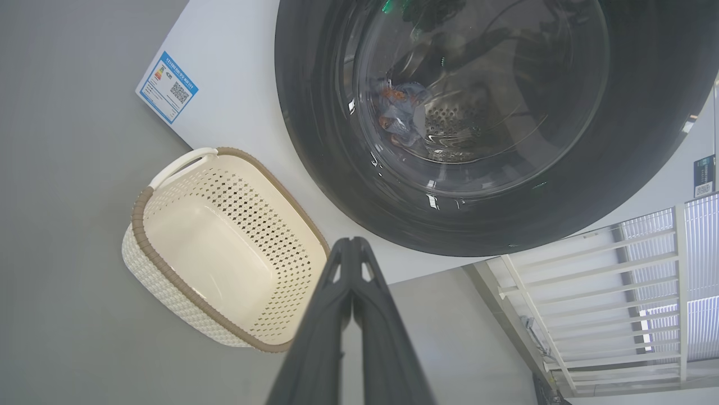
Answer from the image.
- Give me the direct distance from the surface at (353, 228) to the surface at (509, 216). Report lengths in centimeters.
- My estimate is 25 cm.
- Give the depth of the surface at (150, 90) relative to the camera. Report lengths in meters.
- Somewhere near 0.42 m.
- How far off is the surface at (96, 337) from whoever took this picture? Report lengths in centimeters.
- The camera is 31 cm from the surface at (96, 337).
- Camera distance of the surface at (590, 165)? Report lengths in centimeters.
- I'd estimate 32 cm.
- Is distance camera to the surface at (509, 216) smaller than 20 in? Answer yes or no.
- yes
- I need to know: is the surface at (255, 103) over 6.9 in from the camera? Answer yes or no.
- yes
